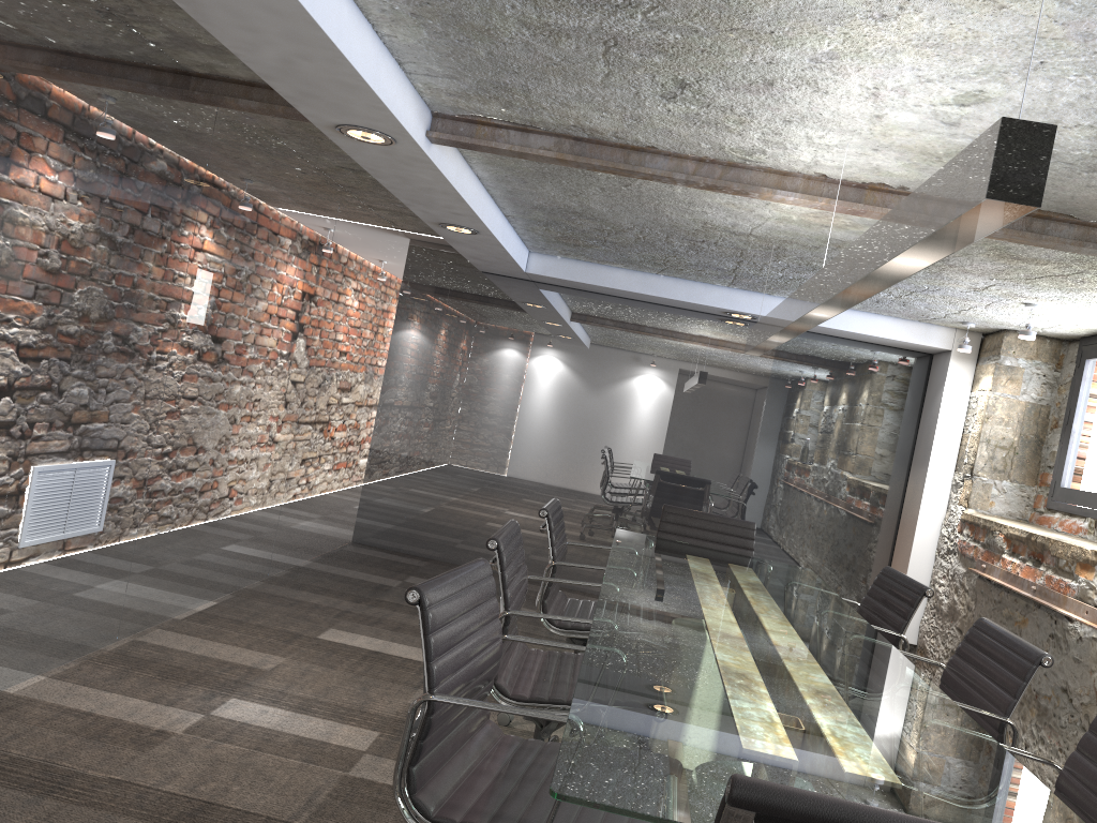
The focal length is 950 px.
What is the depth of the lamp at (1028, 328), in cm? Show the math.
Endpoints: (1029, 302), (1026, 341)
Physical size ≈ 19.2 cm
Size in pixels = √((1029 − 1026)² + (341 − 302)²) = 39 px
Distance from the camera = focal length × physical size / size in pixels = 950 × 19.2 / 39 = 467.7 cm
